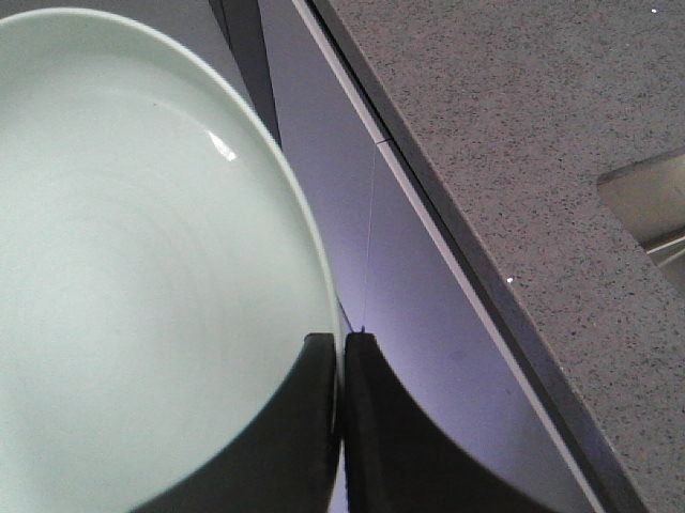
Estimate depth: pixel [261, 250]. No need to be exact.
140 mm.
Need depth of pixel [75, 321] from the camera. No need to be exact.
158 mm.
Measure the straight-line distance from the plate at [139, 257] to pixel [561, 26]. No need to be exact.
512 mm.
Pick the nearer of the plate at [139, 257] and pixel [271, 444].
Pixel [271, 444].
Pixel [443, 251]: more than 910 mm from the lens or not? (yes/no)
No.
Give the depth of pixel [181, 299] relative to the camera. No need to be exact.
149 mm.
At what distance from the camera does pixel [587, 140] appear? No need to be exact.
448 mm.
